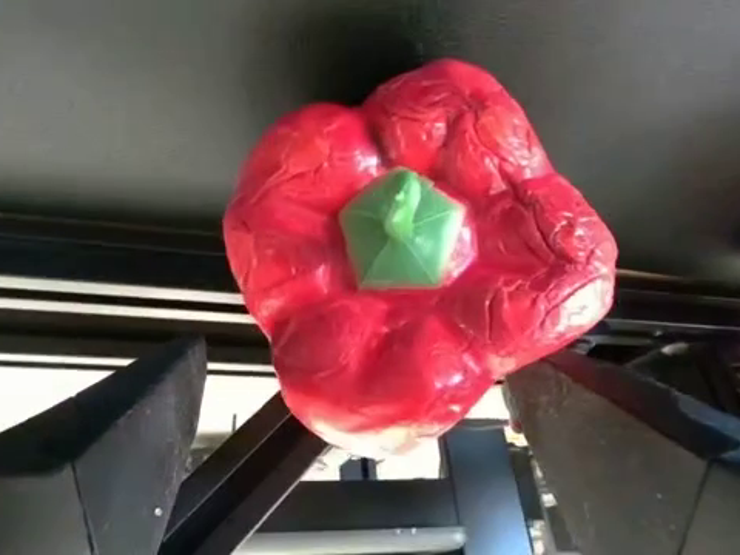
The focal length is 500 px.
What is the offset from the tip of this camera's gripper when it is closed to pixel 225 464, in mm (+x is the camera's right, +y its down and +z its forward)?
(-39, 32, 23)

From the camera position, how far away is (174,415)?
84 millimetres

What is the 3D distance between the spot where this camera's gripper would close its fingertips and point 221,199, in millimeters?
64

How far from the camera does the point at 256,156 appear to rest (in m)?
0.085

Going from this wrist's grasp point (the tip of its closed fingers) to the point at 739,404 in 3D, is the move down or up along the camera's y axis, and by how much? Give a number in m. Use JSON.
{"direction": "down", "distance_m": 0.028}

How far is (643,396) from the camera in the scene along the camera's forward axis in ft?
0.258

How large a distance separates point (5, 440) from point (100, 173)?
0.085 meters

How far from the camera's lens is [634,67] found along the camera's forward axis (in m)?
0.113

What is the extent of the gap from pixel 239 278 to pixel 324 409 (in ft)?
0.086

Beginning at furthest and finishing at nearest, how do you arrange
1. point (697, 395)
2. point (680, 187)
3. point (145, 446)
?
point (697, 395) → point (680, 187) → point (145, 446)

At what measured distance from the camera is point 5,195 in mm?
128

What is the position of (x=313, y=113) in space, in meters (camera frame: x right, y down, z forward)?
(-0.010, -0.028, 0.086)

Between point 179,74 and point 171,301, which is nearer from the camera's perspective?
point 179,74

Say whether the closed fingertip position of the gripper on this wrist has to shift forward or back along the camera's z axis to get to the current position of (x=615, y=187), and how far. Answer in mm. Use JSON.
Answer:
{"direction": "forward", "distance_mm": 35}

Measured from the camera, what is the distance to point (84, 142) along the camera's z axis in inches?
4.56

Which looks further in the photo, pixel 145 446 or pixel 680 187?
pixel 680 187

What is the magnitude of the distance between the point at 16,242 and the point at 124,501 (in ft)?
0.339

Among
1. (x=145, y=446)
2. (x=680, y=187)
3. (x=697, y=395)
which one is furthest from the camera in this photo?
(x=697, y=395)

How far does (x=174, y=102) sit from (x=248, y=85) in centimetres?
1.8

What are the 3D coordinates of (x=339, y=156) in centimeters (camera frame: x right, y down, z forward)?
(-0.5, -2.0, 8.4)

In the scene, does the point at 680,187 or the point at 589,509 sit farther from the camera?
the point at 680,187

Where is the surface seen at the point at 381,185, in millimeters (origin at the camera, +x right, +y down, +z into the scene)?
(2, -15, 82)

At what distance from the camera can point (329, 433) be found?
0.081m

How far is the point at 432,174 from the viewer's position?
0.291 feet

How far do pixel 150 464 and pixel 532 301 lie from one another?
0.064m

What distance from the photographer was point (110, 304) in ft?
0.503

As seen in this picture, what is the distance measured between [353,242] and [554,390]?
0.045m
